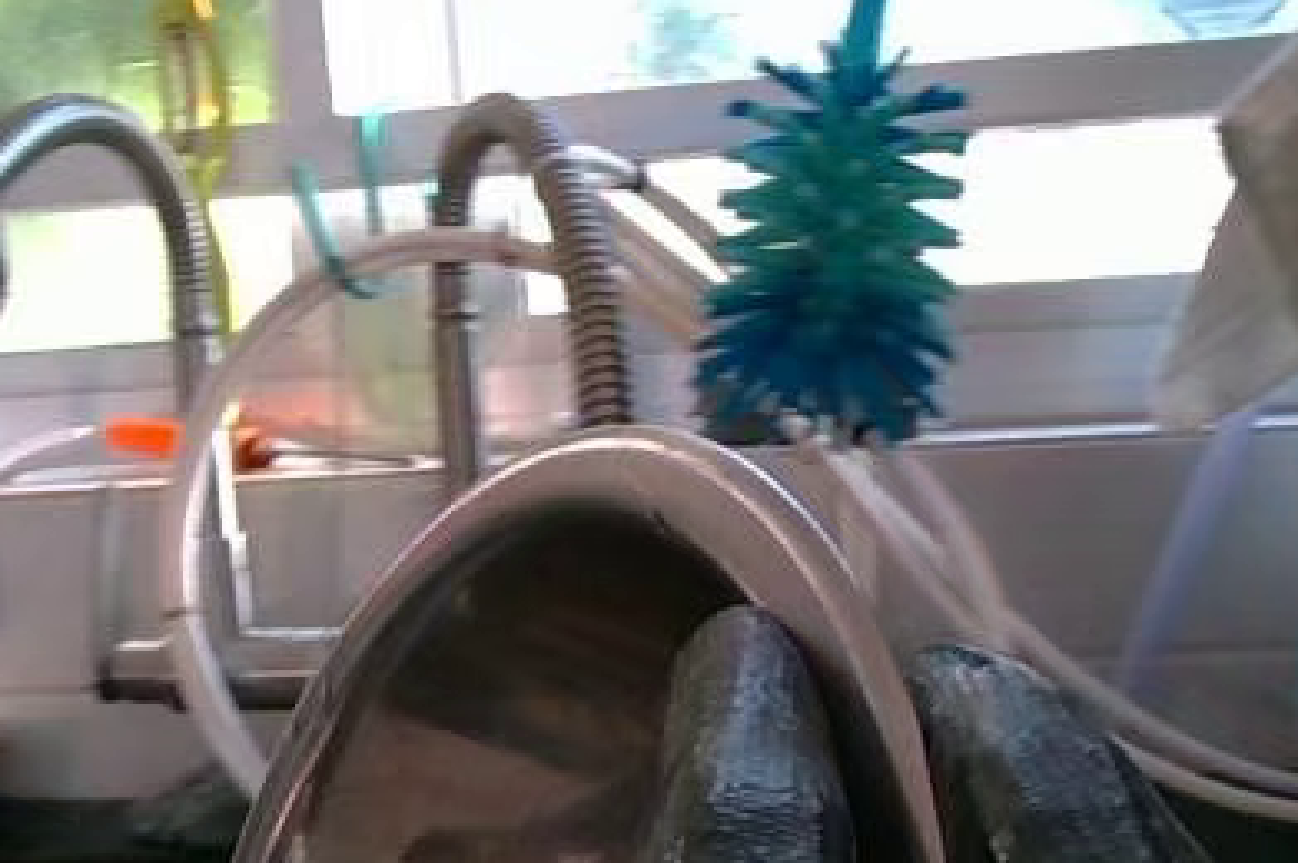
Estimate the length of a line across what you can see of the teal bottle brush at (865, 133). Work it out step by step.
Actual size ≈ 4.7 cm
Edge pixels: (763, 127), (965, 139)
Size in the image = √((965 − 763)² + (139 − 127)²) = 202 px
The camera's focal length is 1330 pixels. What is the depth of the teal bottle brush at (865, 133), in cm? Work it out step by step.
Depth = focal length × actual size / size in the image = 1330 × 4.7 / 202 = 30.9 cm
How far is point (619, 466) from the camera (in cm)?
12.9
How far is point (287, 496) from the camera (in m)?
0.515
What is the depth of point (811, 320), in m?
0.303
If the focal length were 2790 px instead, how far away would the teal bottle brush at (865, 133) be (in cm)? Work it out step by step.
Depth = focal length × actual size / size in the image = 2790 × 4.7 / 202 = 64.9 cm
